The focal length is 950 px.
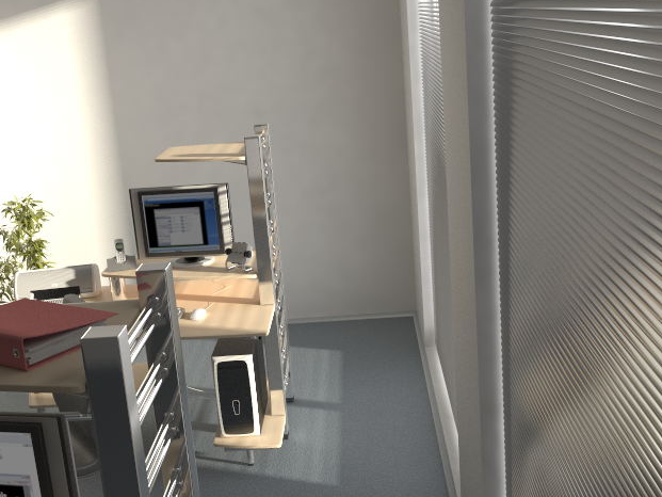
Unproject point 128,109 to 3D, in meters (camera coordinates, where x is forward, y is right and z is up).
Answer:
(6.31, -1.36, 0.93)

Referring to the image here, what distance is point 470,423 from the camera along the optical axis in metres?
3.25

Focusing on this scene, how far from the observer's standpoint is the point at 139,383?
197 inches

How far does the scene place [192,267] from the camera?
15.9ft

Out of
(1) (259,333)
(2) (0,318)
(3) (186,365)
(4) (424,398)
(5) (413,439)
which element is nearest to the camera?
(2) (0,318)

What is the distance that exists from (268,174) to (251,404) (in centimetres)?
123

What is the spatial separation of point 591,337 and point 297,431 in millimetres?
3423

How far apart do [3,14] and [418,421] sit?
378 centimetres

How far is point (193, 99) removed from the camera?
629cm

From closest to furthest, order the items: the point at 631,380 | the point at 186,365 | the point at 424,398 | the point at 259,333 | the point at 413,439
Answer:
1. the point at 631,380
2. the point at 259,333
3. the point at 413,439
4. the point at 424,398
5. the point at 186,365

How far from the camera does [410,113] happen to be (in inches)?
223

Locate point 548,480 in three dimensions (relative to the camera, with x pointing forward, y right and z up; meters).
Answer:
(2.18, 0.50, -0.53)

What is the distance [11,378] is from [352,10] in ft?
15.4

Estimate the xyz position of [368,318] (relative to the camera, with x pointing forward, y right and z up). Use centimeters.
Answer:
(661, 26, -49)

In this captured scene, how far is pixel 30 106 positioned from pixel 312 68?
1.92 m

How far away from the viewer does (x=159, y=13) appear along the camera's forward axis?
6.15 m

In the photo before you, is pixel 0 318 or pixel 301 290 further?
pixel 301 290

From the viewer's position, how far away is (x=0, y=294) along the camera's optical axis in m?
6.05

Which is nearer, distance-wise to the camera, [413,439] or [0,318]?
[0,318]

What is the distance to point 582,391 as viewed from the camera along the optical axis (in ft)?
5.79

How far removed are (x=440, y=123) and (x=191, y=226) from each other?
138 cm

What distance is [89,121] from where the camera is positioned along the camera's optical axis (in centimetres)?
634

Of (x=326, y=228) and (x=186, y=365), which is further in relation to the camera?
(x=326, y=228)
